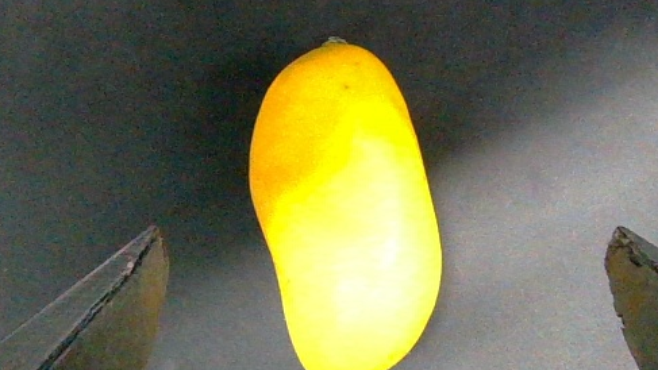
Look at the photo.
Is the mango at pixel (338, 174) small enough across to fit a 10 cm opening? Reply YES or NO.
YES
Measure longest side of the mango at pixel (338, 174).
Around 11.0 cm
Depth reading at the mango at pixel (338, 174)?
Around 17.0 cm
